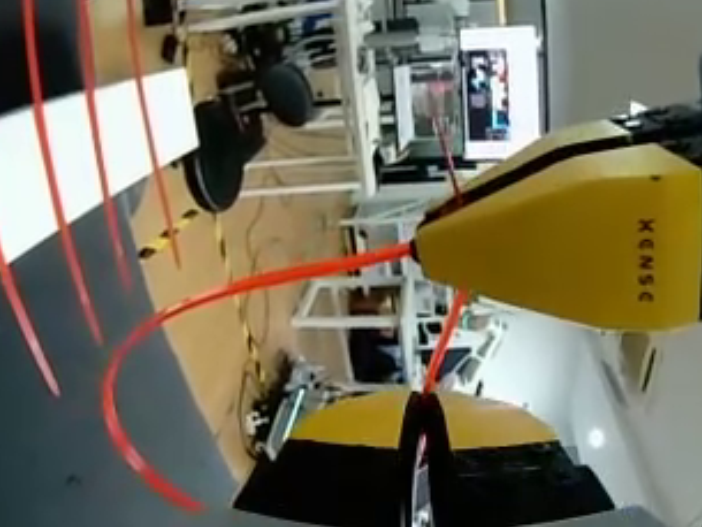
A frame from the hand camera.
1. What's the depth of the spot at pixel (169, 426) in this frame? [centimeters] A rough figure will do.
About 47 cm.
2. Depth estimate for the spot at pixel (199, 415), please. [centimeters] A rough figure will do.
About 54 cm.
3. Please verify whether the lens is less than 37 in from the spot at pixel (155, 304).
No.
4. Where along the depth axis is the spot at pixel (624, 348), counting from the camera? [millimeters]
About 3860 mm.
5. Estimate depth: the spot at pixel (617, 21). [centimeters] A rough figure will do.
About 338 cm.
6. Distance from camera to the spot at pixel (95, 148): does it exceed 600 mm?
No.
